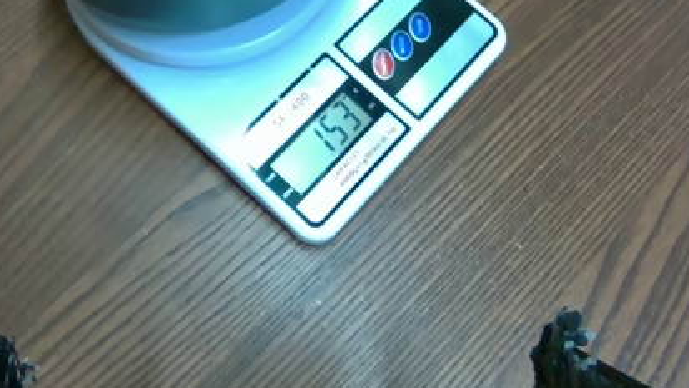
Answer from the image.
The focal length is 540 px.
The camera sees the white rectangular scale at 416,59 at a depth of 270 mm.
The z-distance from the camera to the spot at pixel 342,195 is 248 mm.
The estimated depth of the spot at pixel 356,120 from the camera is 259 mm.
Along the camera's viewing axis, the spot at pixel 658,5 is 314 mm out.
